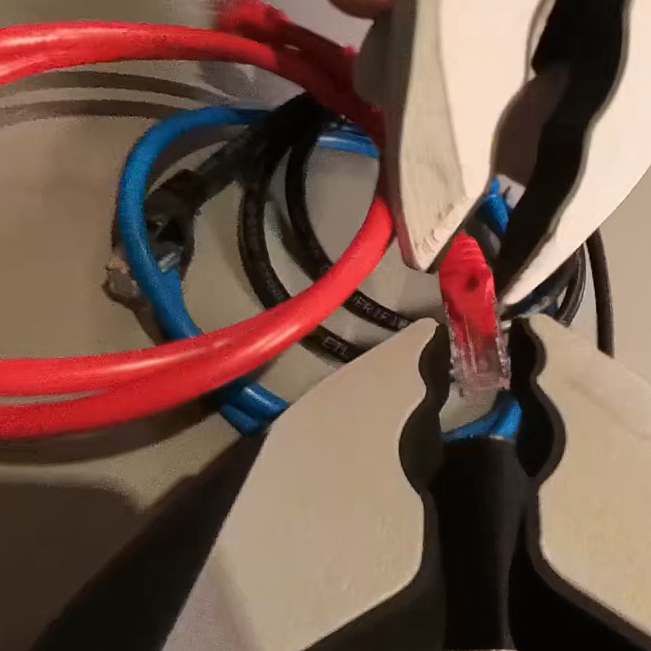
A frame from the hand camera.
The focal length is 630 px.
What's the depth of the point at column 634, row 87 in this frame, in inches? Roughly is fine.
5 in.
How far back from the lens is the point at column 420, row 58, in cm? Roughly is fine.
12 cm.
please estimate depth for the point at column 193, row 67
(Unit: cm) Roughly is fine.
24 cm.
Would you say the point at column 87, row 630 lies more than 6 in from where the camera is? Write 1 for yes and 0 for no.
0
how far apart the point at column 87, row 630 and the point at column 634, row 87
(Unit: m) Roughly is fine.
0.14 m.
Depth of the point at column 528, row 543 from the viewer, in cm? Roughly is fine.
7 cm.
